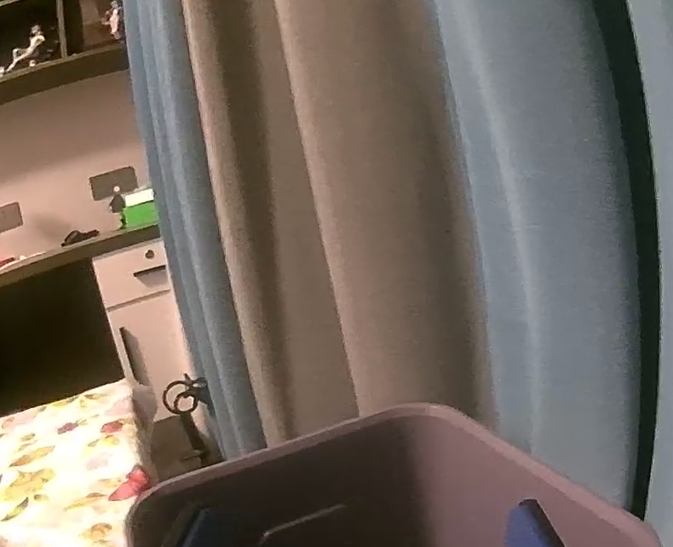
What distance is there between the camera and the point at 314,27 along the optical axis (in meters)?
0.346

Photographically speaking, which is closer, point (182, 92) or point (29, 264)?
point (182, 92)

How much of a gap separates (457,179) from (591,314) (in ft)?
0.483

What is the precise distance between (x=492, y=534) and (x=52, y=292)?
143.5 centimetres

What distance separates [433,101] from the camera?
333 mm

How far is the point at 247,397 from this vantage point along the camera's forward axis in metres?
0.609

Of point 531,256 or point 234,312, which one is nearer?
point 531,256

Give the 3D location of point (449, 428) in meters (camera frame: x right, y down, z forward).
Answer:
(0.077, 0.104, 0.341)

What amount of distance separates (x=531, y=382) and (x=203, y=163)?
1.354 ft

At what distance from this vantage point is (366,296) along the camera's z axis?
1.263ft

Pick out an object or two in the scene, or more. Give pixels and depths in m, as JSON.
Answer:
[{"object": "lilac bin", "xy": [583, 509], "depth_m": 0.228}]

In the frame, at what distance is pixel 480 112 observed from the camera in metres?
0.270

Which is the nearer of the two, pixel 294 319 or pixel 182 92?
pixel 294 319

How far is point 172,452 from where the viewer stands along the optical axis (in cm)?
126.5

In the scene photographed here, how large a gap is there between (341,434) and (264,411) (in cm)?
18.4

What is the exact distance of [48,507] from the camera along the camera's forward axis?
14.52 inches

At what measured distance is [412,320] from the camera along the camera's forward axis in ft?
1.226

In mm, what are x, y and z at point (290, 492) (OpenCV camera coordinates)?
(-32, 149, 338)
